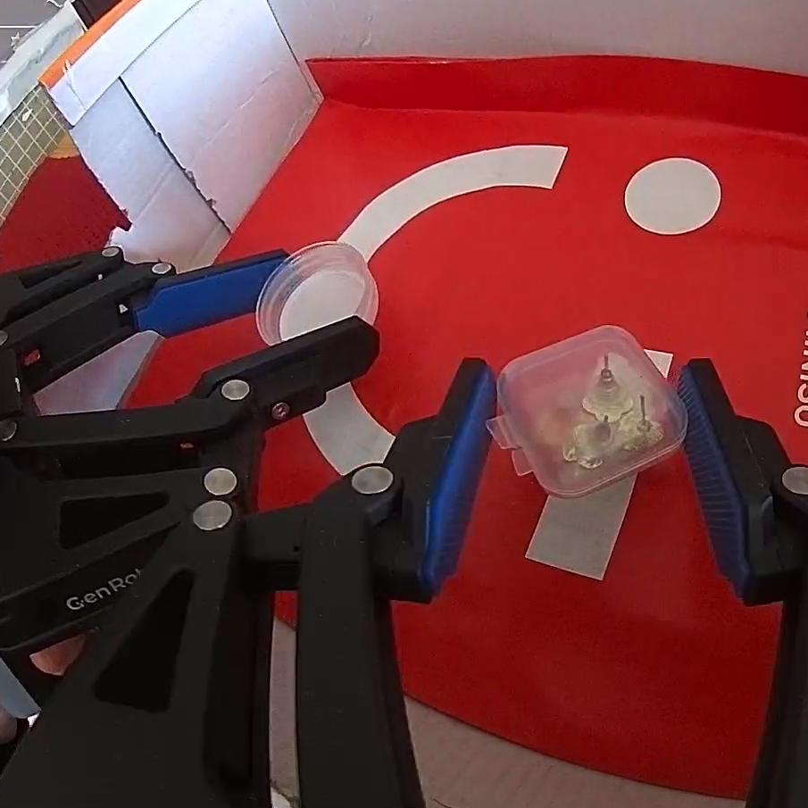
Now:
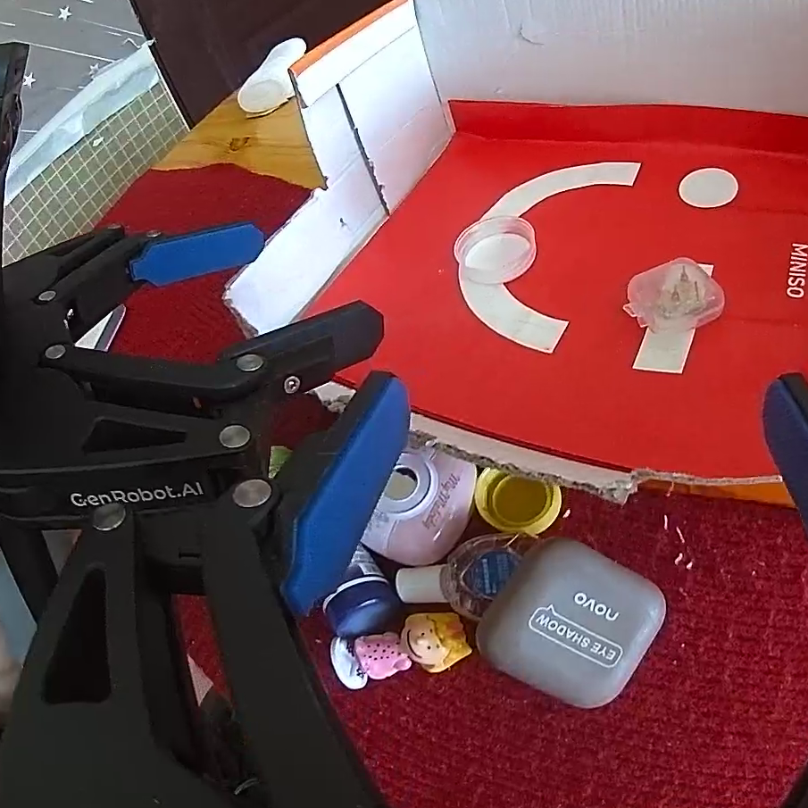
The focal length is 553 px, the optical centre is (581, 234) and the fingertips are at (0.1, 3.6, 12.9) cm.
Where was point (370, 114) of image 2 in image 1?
[184, 102]
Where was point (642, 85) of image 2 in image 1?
[570, 23]
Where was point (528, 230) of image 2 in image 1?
[366, 269]
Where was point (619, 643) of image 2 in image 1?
out of view
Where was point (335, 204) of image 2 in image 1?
[145, 241]
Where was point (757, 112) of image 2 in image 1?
[755, 70]
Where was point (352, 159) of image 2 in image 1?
[163, 173]
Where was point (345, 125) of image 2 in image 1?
[144, 130]
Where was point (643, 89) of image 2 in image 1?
[572, 31]
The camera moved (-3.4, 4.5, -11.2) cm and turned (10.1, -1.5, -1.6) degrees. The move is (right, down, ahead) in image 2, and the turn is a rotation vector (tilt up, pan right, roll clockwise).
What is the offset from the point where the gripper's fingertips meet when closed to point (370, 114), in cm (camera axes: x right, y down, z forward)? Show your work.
Same point in image 1: (184, 102)
Lens distortion: too large to triangulate
Depth ≈ 29.8 cm
Right of the camera ≈ -12.2 cm
Down from the camera ≈ -6.9 cm
Offset = (right, down, depth) - fingertips = (-12.2, -6.9, 29.8) - (0.1, 3.6, 12.9) = (-12.3, -10.5, 16.9) cm
Between the fingers? no
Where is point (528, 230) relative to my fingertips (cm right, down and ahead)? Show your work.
Same point in image 1: (366, 269)
Lens distortion: small
Without the rotation = (366, 269) rotated by (-10.1, 1.5, 1.6) degrees = (375, 362)
Disparity in x = 375 - 528 = -153 px
Pixels from centre = 375 - 581 = -206 px
Depth = (focal length * move right - pixels from centre * move ahead) / disparity = (553 * (-3.4) - (-206) * (-11.2)) / (-153) = (-1880.2 - 2307.2) / (-153) = -4187.4 / (-153) = 27.4 cm
Right of the camera = (x - centre x) * depth / focal length = (528 - 581) * 27.4 / 553 = -2.6 cm
Down from the camera = (y - centre y) * depth / focal length = (230 - 234) * 27.4 / 553 = -0.2 cm
Offset = (right, down, depth) - fingertips = (-2.6, -0.2, 27.4) - (0.1, 3.6, 12.9) = (-2.7, -3.8, 14.5) cm
Between the fingers? no
